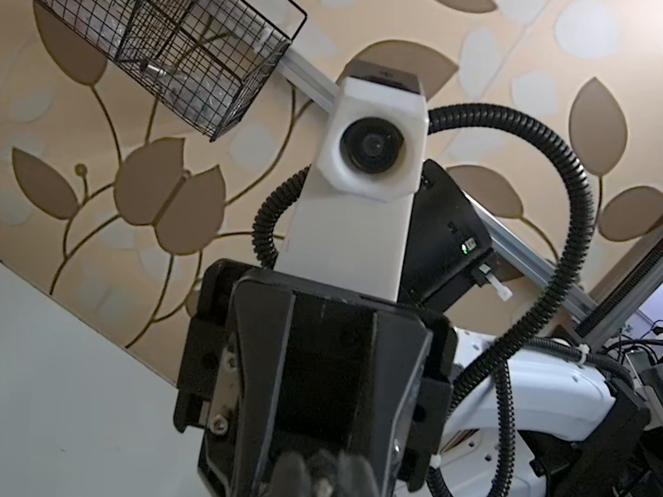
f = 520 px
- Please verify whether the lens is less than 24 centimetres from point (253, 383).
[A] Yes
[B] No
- A
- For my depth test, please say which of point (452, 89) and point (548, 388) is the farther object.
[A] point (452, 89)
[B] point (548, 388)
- A
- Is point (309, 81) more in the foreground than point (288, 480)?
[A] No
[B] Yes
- A
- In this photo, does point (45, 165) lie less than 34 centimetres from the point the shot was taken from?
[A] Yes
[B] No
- B
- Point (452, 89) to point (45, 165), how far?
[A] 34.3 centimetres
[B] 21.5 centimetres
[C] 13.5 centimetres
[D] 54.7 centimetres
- D
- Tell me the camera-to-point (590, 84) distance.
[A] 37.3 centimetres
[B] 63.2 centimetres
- B
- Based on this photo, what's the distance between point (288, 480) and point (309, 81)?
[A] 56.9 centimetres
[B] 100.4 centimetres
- A
